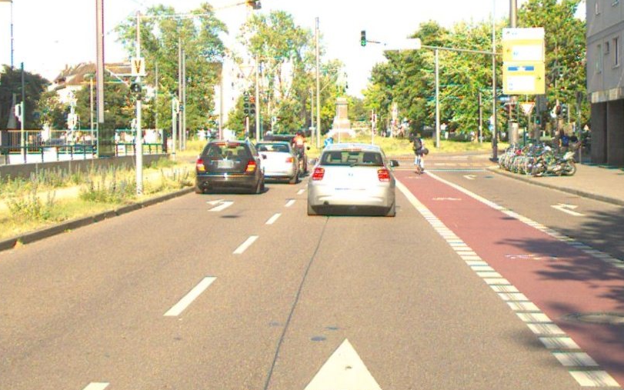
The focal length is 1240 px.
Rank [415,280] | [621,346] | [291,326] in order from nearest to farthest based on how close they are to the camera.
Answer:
[621,346] → [291,326] → [415,280]

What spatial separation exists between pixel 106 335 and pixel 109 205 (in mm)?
15171

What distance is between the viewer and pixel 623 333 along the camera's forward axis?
9.94 meters

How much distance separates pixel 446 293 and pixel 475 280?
123 cm

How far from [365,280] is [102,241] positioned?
603 centimetres

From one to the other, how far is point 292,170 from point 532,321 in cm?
3136

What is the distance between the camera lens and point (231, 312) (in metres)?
11.1

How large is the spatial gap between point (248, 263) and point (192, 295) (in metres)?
3.16

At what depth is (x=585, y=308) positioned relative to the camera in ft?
37.0

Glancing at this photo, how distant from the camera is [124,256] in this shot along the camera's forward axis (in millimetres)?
16140

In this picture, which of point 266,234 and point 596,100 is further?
point 596,100

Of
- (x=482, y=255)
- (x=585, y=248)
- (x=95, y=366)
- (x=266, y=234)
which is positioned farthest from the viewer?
(x=266, y=234)

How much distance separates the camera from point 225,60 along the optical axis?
5948 cm

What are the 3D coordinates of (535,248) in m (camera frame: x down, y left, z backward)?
(0.75, -3.30, -18.19)

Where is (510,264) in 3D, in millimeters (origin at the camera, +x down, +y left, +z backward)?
(831, -2507, -15615)

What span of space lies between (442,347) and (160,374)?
220 cm

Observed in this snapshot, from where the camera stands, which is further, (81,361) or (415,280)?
(415,280)

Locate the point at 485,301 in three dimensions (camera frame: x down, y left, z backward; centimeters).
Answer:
(97, -165, -1173)

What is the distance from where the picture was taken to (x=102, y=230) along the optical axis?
67.4 feet

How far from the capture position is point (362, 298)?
12.0m

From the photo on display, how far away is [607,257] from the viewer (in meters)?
16.8

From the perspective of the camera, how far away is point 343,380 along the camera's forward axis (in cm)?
794

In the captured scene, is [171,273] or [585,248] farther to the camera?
[585,248]
